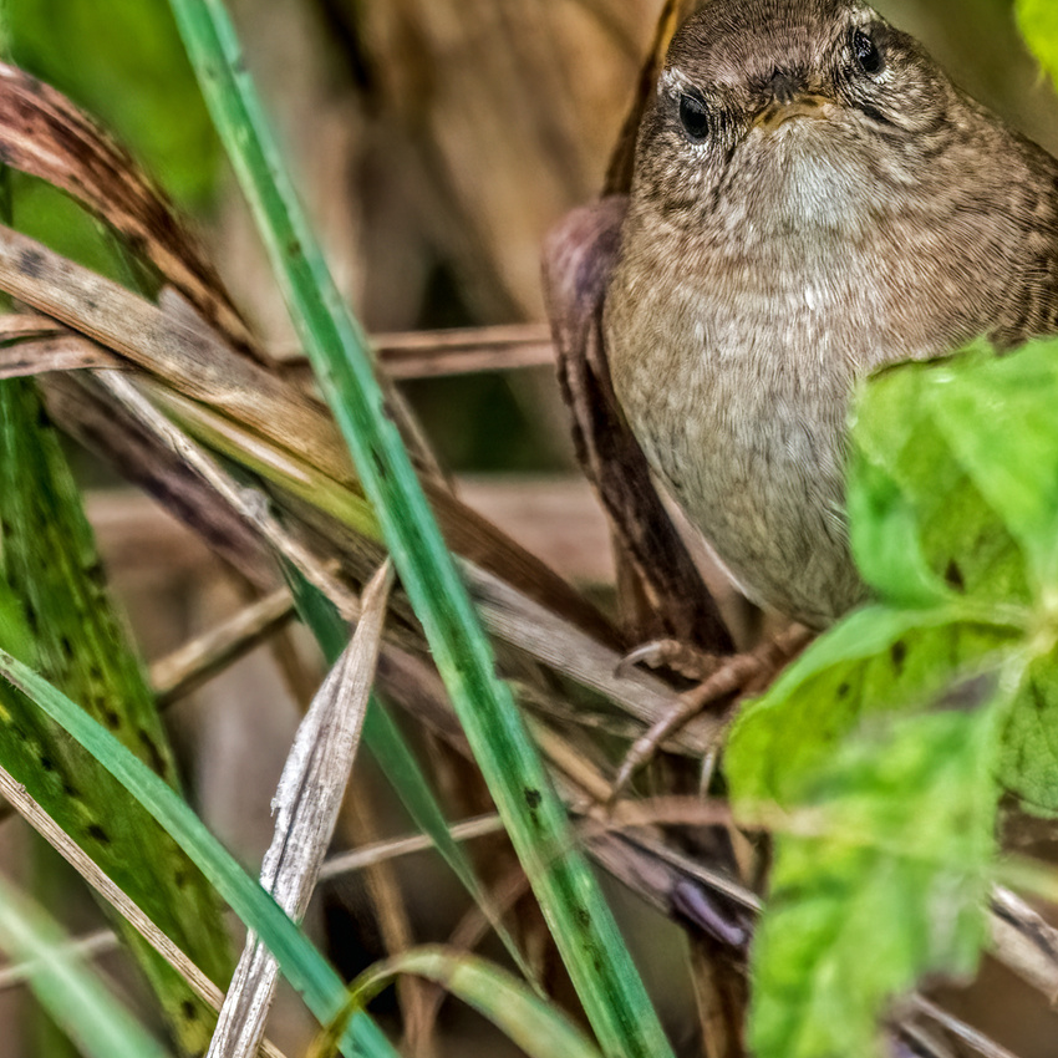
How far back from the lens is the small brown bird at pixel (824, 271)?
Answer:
29.5 centimetres.
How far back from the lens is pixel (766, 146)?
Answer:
29.7 centimetres.
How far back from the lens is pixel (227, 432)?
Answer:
27.5 centimetres.
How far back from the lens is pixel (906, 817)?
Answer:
19.2 centimetres.
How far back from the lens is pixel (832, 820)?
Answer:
19.5 centimetres.
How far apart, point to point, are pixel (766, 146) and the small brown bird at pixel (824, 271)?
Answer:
1.5 centimetres.
